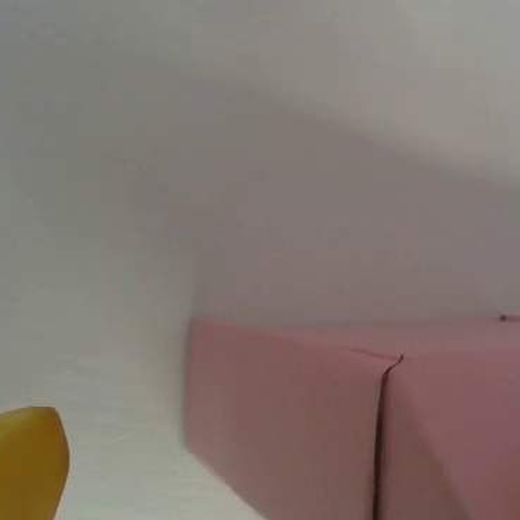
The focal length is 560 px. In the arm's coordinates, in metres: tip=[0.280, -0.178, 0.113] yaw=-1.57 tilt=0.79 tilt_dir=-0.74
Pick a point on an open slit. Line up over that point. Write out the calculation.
Open slit: at (379, 454)
Where the gripper would land: (154, 361)
Error right in the image ≈ 0.010 m
Error up in the image ≈ -0.005 m
Image right, in the arm's axes = (cos(yaw), sin(yaw)) = (cos(-1.57), sin(-1.57)) = (0.001, -1.000)
Image up, in the arm's axes = (-sin(yaw), cos(yaw)) = (1.000, 0.001)
Move = error right * image right + error up * image up = 0.010 * (0.001, -1.000) + (-0.005) * (1.000, 0.001) = (-0.005, -0.010) m
Goal = tip + move = (0.280, -0.178) + (-0.005, -0.010) = (0.275, -0.188) m
Distance to move = sqrt((-0.005)^2 + (-0.010)^2) = 0.011 m
Lined up before moving (within 0.02 m)? 0.011 < 0.02, so yes
